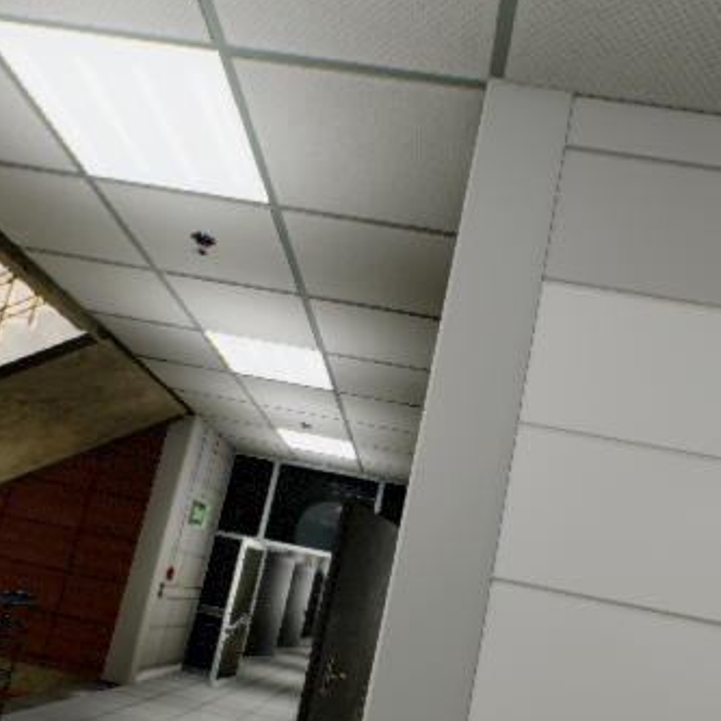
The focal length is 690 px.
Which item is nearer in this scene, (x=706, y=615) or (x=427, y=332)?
(x=706, y=615)

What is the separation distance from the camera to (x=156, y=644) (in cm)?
836

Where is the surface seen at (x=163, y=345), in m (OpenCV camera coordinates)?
(-1.74, -0.09, 6.27)

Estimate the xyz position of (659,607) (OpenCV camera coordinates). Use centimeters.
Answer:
(89, 74, 195)

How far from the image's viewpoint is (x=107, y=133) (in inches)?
134

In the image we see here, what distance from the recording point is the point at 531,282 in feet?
7.61

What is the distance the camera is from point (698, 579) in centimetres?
198

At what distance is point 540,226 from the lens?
94.0 inches

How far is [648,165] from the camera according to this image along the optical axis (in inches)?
97.4

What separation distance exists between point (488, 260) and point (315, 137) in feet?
3.71

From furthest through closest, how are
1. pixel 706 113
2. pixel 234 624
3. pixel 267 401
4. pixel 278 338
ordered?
pixel 234 624, pixel 267 401, pixel 278 338, pixel 706 113

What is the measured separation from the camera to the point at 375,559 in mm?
4738

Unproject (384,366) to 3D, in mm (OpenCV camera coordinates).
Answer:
(193, 89, 5571)

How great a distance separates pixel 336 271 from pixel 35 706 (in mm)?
4697

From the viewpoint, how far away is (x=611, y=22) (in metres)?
2.27

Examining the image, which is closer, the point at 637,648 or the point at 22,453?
the point at 637,648

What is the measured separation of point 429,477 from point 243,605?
7.99 metres

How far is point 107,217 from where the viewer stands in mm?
4203

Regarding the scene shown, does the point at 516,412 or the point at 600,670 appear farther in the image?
the point at 516,412

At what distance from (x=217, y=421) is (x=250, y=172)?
5728 millimetres

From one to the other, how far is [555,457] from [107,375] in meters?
5.66

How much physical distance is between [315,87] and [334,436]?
5731mm

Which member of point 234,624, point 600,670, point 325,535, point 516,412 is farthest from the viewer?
point 325,535
